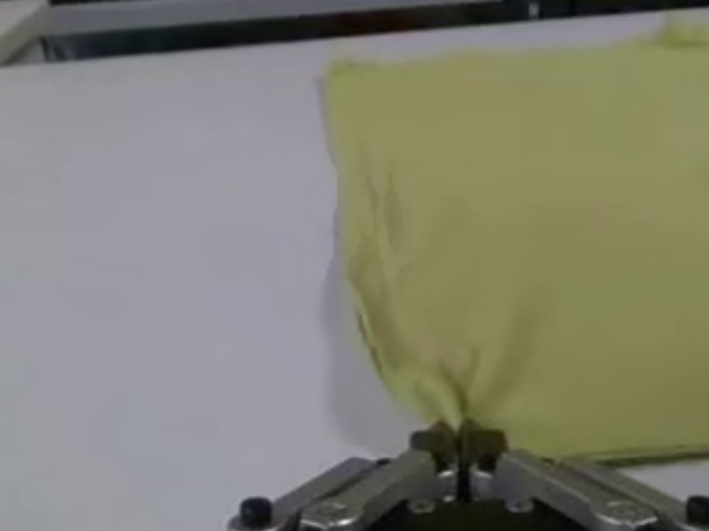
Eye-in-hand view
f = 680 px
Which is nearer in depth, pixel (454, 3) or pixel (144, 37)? Pixel (454, 3).
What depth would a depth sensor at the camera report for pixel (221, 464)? 0.247 m.
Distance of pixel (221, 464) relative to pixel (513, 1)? 0.998 m.
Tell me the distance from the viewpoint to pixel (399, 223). 0.351 m.
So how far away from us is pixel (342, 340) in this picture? 0.295 m.
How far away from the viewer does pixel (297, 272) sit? 0.339 m.
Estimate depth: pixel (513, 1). 1.060 m.
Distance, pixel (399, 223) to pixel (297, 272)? 0.059 m.
